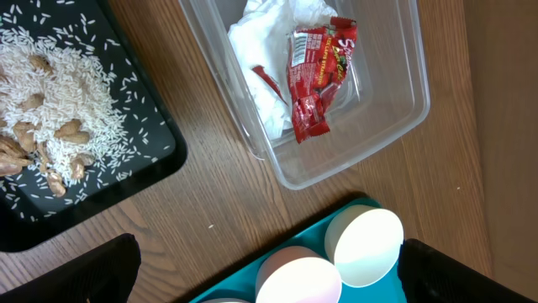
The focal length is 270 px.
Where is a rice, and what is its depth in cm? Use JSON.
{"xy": [79, 100], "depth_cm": 25.5}
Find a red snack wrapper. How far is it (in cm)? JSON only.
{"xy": [322, 46], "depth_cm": 27.2}
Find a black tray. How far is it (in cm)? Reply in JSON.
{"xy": [51, 215], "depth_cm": 27.5}
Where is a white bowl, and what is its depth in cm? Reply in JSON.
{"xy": [365, 231], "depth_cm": 36.9}
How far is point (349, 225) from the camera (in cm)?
35.6
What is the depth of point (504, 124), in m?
0.435
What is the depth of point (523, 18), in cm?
35.7
